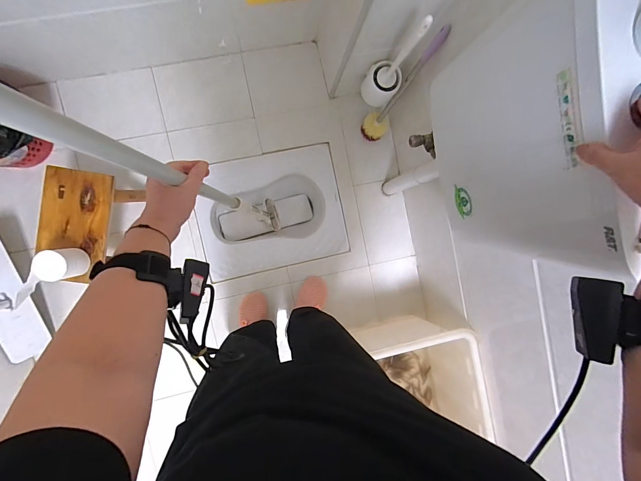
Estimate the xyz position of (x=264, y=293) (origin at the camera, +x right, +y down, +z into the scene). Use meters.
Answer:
(-0.208, 0.195, 1.207)

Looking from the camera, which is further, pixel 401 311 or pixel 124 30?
pixel 401 311

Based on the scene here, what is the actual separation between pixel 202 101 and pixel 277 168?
1.116ft

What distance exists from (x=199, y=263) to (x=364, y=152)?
3.125ft

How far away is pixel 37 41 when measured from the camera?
911 mm

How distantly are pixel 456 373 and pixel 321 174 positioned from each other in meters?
0.83

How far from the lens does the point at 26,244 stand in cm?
108.8

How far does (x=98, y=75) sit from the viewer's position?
42.34 inches

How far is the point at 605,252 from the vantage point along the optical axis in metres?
0.38

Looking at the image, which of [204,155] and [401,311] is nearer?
[204,155]

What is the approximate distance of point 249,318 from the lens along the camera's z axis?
1.19 metres

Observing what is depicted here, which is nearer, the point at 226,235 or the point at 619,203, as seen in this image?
the point at 619,203

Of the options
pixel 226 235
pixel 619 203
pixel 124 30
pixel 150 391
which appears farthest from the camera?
pixel 226 235

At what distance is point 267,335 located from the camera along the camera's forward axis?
45.25 inches

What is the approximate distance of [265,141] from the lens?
1185 mm

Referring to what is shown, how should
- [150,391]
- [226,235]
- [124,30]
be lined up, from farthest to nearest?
[226,235], [124,30], [150,391]

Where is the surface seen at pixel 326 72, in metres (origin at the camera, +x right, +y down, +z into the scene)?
(0.022, -0.605, 1.170)

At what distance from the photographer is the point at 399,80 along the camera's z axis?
3.083ft

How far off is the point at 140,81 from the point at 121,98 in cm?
8.6

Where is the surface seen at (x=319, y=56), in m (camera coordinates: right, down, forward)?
(-0.005, -0.663, 1.168)

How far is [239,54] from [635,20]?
3.656ft

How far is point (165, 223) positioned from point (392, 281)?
1.04 meters

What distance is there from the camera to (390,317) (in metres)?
1.28
